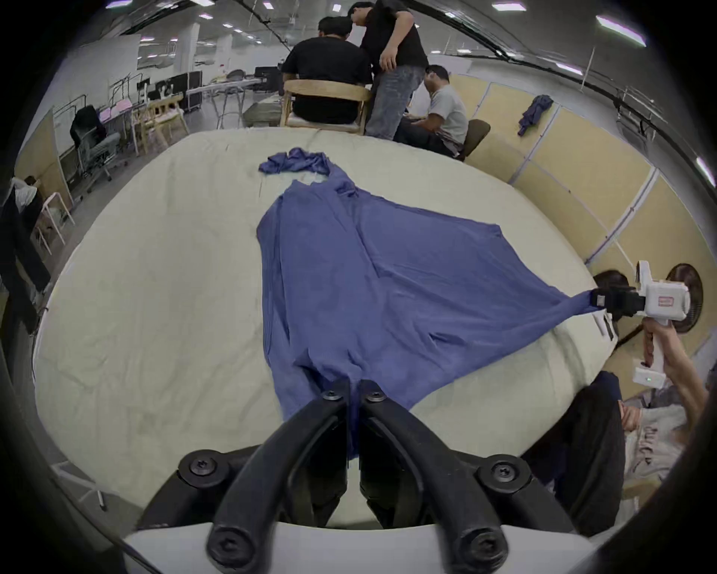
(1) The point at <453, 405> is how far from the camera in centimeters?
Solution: 21.5
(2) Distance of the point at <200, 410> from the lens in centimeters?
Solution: 15.4
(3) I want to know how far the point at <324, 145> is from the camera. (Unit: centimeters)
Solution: 60.3
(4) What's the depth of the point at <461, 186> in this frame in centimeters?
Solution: 66.9
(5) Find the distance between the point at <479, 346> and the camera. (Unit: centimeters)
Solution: 25.8
